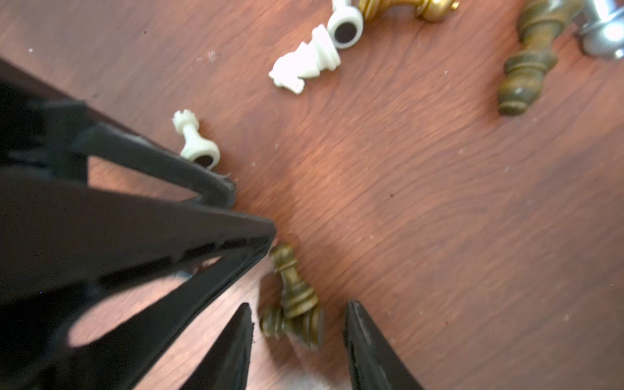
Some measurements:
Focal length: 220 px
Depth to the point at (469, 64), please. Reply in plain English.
In this image, the depth of the point at (469, 64) is roughly 95 mm.
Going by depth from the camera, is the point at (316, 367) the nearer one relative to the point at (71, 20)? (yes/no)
yes
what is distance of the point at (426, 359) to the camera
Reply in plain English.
The camera's distance to the point at (426, 359) comes out to 90 mm.
